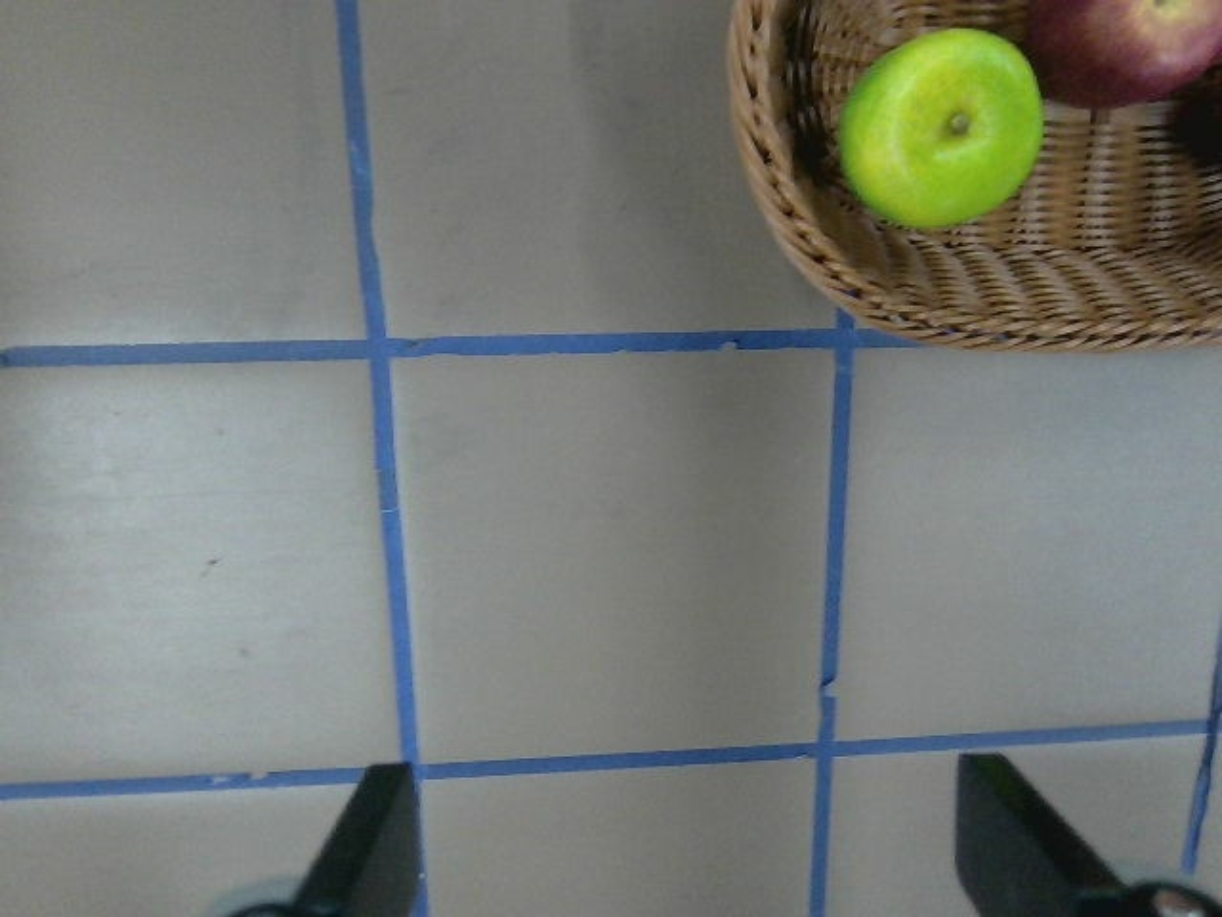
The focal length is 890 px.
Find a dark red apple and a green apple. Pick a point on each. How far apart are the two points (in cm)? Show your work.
Dark red apple: at (1100, 52), depth ≈ 36.6 cm
Green apple: at (944, 119), depth ≈ 35.3 cm
Offset across the image ≈ 7.8 cm
Depth offset = 36.6 − 35.3 = 1.3 cm
Total distance = √(offset across the image² + depth offset²) = √(7.8² + 1.3²) = 7.9 cm
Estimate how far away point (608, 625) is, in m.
0.484
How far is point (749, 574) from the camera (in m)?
0.483
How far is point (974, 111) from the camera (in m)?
0.352
